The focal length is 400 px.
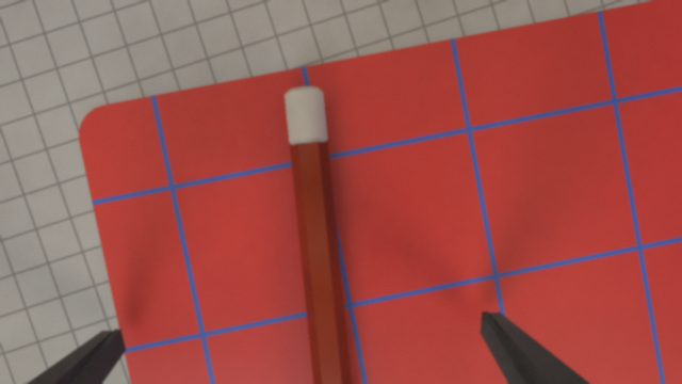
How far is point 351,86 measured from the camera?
0.356ft

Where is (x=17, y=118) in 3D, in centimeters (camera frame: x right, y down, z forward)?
(-8.8, -2.0, 10.7)

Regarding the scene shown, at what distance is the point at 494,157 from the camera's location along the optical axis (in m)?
0.110

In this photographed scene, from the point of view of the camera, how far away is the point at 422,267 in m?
0.110

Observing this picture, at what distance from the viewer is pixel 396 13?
0.356 feet

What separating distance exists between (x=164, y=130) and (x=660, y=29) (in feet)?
0.459

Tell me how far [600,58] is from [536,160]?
33mm

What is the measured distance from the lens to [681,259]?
0.112 metres

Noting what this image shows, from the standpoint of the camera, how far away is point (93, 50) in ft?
0.351

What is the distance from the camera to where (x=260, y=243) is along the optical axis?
0.358ft

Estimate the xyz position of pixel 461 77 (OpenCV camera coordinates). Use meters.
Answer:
(0.033, -0.032, 0.109)

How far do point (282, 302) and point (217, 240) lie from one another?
0.081ft

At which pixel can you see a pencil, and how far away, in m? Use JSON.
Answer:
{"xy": [318, 235], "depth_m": 0.100}

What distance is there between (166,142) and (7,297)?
0.200 ft

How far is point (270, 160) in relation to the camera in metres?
0.109
